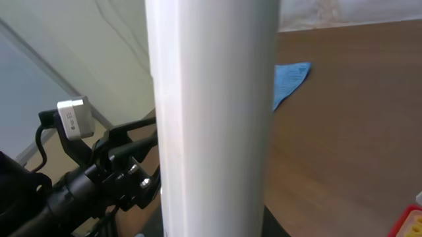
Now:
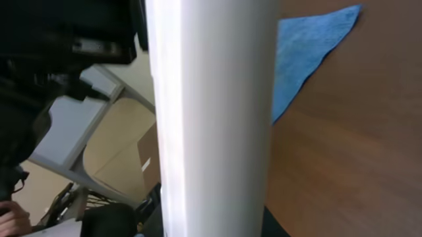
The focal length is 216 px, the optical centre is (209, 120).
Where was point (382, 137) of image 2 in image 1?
[323, 178]
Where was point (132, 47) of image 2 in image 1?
moved
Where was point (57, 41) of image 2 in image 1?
moved
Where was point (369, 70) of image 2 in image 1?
[315, 118]
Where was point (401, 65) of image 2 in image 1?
[339, 117]
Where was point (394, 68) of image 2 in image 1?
[333, 119]
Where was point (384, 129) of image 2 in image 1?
[324, 171]
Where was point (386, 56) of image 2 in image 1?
[328, 108]
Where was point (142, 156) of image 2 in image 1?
hidden
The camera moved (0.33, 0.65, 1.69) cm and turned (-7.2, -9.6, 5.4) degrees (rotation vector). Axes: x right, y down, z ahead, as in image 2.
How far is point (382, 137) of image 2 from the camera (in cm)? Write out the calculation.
Match in image 1: (323, 178)
Lens distortion: small
Corrected for the turn = (323, 178) rotated by (7.2, 9.6, -5.4) degrees = (375, 141)
Disparity in x = 375 - 382 = -7 px, too small to triangulate
Depth: about 26.7 cm
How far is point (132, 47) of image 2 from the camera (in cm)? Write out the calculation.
Match in image 1: it moved, so can't triangulate
Depth: about 18.1 cm
